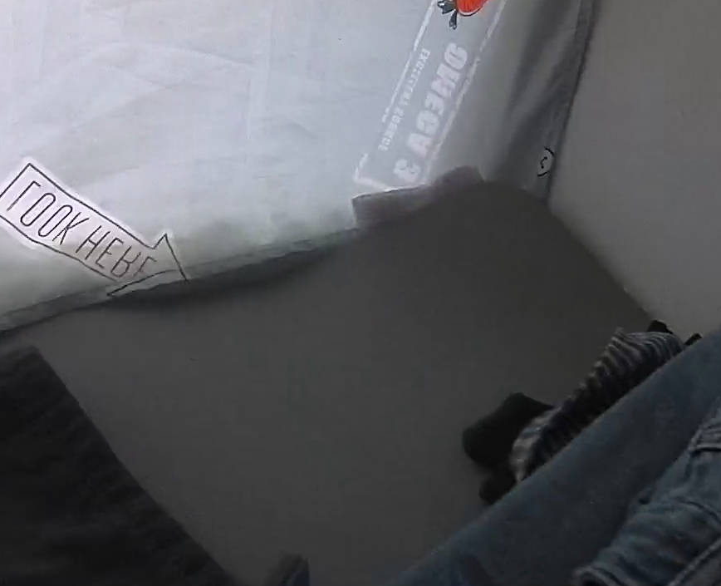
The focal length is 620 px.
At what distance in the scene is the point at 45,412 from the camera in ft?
0.783

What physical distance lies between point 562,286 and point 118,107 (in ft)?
1.054

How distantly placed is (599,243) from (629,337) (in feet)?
0.753

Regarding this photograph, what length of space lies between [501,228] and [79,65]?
0.327 metres

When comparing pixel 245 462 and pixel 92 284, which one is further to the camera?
pixel 92 284

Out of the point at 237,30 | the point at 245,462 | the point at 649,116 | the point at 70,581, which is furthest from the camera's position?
the point at 649,116

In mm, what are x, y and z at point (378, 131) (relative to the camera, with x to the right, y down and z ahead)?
(13, -124, 459)

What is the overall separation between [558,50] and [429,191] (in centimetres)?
16.8

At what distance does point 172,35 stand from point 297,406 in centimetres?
21.8

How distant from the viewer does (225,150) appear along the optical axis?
38.1cm

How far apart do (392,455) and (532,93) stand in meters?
0.355

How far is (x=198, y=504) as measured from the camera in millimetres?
236

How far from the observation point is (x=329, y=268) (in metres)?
0.434

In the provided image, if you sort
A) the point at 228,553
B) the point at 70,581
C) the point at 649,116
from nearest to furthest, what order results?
the point at 70,581 < the point at 228,553 < the point at 649,116

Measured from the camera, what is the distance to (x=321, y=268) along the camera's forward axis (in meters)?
0.433

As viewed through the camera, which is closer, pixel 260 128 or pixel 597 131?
pixel 260 128

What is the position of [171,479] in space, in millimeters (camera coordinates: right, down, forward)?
(-82, 77, 246)

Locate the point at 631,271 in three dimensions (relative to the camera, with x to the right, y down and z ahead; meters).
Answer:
(0.222, -0.025, 0.475)

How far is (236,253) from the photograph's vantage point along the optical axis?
426 millimetres

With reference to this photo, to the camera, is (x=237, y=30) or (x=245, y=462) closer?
(x=245, y=462)

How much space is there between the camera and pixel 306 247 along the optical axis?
1.488 feet

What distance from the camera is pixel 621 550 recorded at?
158 millimetres

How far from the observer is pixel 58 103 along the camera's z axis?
293 millimetres
